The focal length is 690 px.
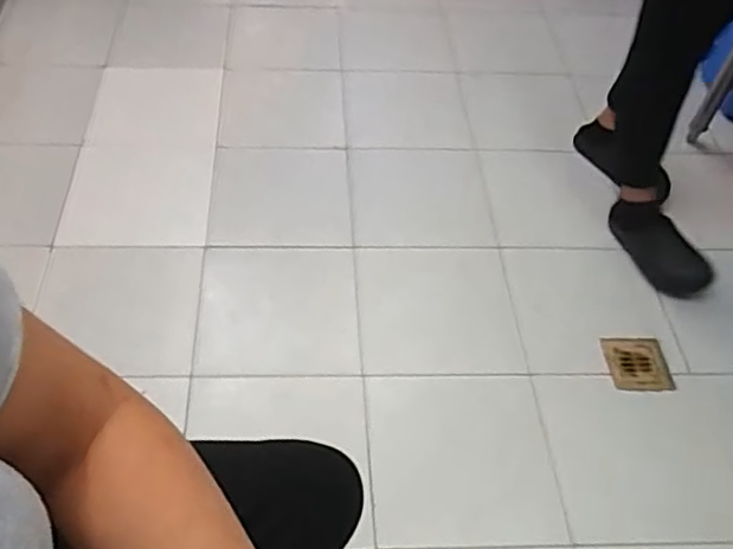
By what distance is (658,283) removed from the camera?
1465mm

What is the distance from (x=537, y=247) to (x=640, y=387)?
0.359 meters

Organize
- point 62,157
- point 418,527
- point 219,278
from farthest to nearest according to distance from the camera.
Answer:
point 62,157 > point 219,278 > point 418,527

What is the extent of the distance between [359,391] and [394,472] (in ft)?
0.555

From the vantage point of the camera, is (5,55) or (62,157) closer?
(62,157)

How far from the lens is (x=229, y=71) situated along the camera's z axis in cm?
178.0

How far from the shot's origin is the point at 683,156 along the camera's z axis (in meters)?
1.760

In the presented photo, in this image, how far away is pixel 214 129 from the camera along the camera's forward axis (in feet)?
5.451

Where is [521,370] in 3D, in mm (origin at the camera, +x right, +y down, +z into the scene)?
(281, 175, 1265)

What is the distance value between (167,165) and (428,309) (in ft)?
2.485

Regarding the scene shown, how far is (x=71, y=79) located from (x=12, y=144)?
28.1 centimetres

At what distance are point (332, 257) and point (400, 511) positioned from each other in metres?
0.544

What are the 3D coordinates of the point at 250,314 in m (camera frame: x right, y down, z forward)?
(-0.224, 0.076, 1.317)

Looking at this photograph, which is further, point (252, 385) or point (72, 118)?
point (72, 118)

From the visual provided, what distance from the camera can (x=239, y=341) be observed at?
4.271 feet

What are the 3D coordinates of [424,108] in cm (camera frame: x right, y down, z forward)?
(15.3, -44.2, 184.0)

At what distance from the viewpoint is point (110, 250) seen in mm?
1372

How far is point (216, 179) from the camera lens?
64.62 inches

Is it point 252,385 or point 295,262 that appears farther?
point 295,262

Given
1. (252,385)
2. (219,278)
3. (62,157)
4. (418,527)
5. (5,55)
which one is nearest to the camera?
(418,527)

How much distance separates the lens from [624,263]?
1.483 m

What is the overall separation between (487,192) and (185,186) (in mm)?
718

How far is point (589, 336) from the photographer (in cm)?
133.8
